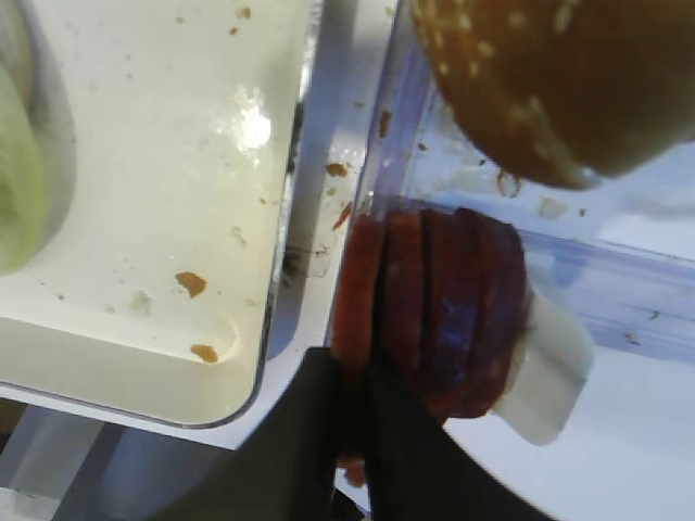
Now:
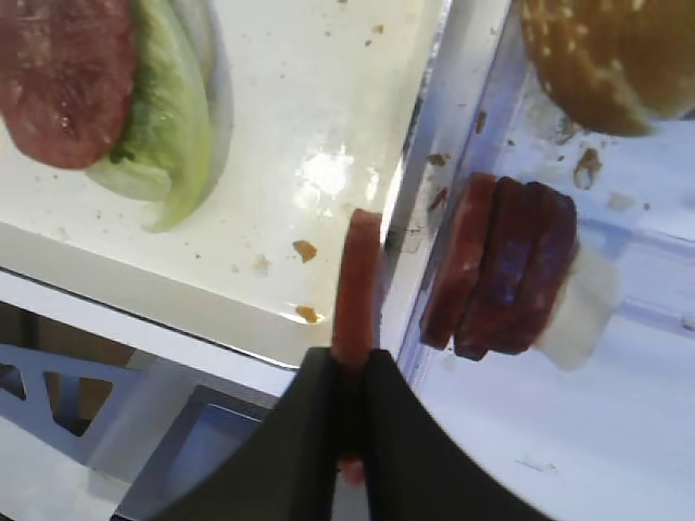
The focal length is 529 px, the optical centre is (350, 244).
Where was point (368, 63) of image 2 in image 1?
[236, 56]
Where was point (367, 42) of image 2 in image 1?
[232, 30]
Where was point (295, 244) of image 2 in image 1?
[179, 277]
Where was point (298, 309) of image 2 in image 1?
[193, 349]
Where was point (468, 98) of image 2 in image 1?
[367, 95]
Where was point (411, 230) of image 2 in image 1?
[315, 252]
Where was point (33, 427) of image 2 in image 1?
out of view
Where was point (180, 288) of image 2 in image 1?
[46, 335]
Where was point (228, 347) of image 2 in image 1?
[109, 407]
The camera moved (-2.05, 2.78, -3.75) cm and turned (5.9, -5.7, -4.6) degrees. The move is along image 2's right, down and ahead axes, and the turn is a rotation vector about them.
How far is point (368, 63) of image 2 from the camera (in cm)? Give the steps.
In image 1: (236, 56)
Lens distortion: small
Without the rotation = (236, 56) rotated by (-5.9, 5.7, 4.6) degrees = (305, 112)
Shift in x = 305 − 368 = -63 px
Pixels from centre = 305 − 350 = -45 px
Depth = (focal length × move right − pixels from centre × move ahead) / shift = (529 × (-2.05) − (-45) × (-3.75)) / (-63) = (-1084.45 − 168.75) / (-63) = -1253.2 / (-63) = 19.9 cm
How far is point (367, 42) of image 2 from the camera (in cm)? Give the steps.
In image 1: (232, 30)
Lens distortion: small
Without the rotation = (232, 30) rotated by (-5.9, 5.7, 4.6) degrees = (304, 88)
Shift in x = 304 − 367 = -63 px
Pixels from centre = 304 − 350 = -46 px
Depth = (focal length × move right − pixels from centre × move ahead) / shift = (529 × (-2.05) − (-46) × (-3.75)) / (-63) = (-1084.45 − 172.5) / (-63) = -1256.95 / (-63) = 20.0 cm
